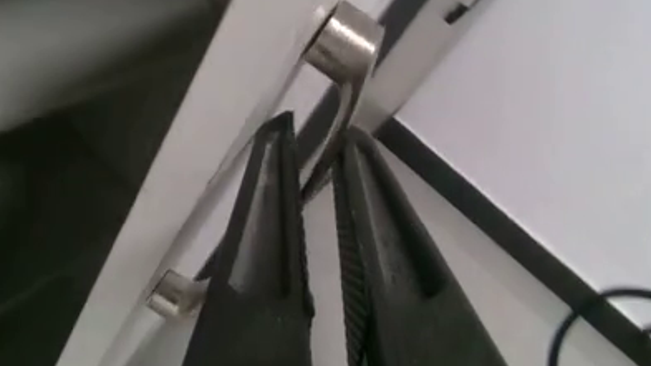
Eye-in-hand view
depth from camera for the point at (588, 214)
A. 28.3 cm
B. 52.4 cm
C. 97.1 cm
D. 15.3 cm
C

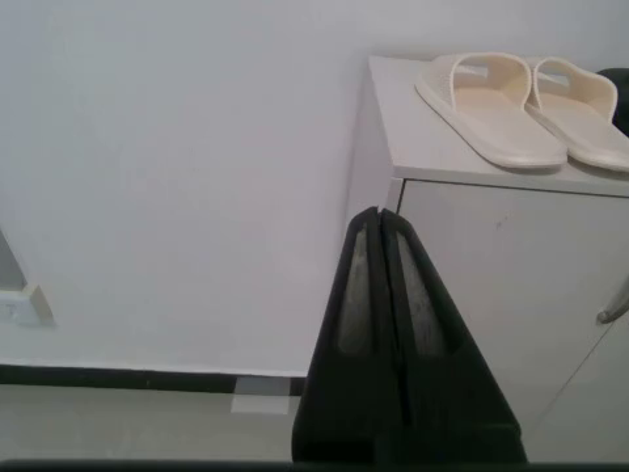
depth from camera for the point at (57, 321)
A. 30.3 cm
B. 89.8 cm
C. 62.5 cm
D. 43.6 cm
B

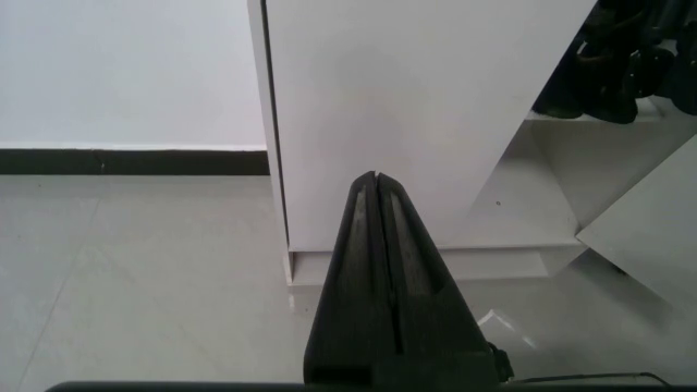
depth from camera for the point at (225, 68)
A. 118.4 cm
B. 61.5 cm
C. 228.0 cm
B

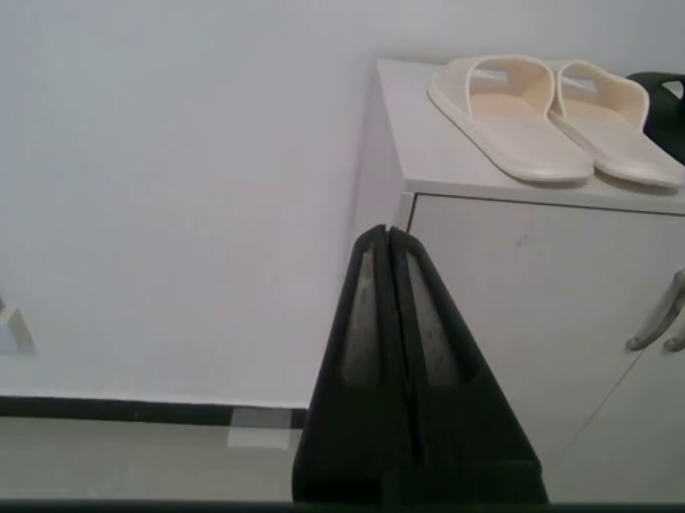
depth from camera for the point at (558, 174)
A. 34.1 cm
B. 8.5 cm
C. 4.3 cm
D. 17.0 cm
A

